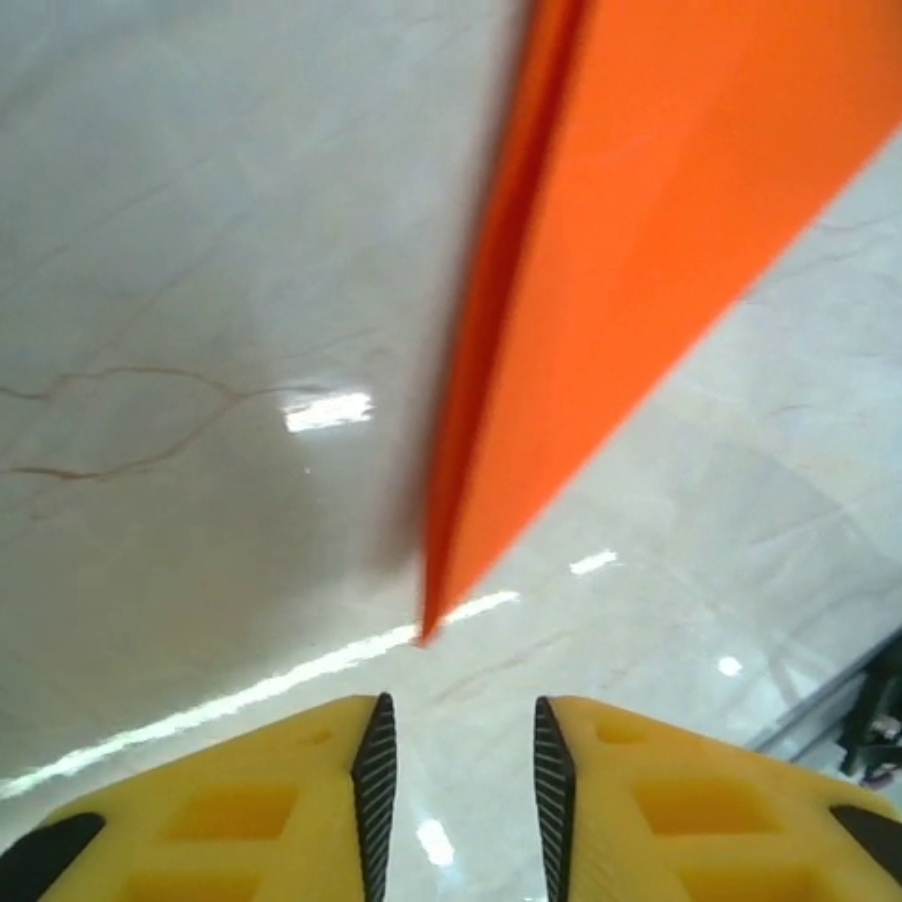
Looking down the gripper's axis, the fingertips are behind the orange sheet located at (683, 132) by 4.9 cm.
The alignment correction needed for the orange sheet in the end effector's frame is 3.2 cm right and 6.7 cm up.
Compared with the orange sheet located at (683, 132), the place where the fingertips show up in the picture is lower.
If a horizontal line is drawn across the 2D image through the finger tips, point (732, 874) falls below it.
